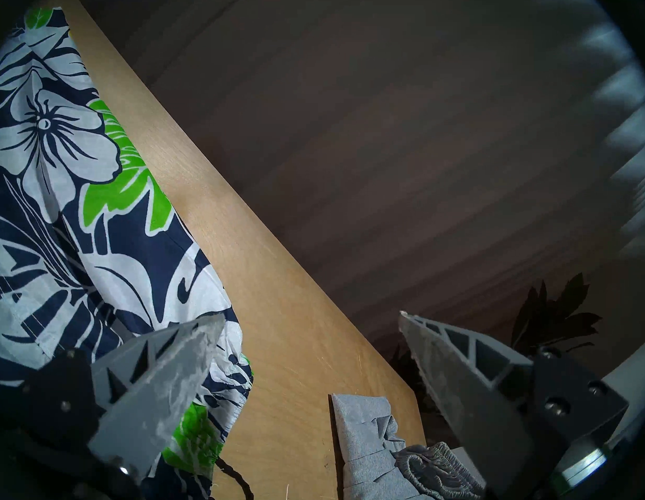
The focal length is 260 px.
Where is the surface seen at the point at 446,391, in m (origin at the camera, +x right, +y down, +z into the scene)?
(0.041, 0.047, 0.079)

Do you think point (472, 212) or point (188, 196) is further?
point (472, 212)

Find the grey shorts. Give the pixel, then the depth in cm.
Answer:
(364, 443), 29.6 cm

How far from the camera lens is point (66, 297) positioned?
0.372 feet

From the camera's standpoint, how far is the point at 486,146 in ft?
2.663

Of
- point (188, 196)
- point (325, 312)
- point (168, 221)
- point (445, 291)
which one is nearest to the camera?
point (168, 221)

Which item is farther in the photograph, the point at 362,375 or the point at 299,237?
the point at 299,237

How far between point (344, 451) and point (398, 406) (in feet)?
1.060

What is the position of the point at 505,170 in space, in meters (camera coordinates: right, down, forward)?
(0.664, -0.287, 0.854)

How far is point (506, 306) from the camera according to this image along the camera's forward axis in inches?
48.38

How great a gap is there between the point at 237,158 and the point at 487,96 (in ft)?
2.783

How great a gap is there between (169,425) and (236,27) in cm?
91.4

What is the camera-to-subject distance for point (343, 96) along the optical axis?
2.443 ft

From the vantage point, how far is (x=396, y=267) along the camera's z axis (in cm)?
108.0

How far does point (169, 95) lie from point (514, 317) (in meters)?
1.845

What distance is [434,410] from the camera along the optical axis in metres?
1.108

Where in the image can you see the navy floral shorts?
[59,171]

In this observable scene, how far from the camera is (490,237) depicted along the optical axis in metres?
1.005

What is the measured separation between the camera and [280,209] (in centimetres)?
94.2
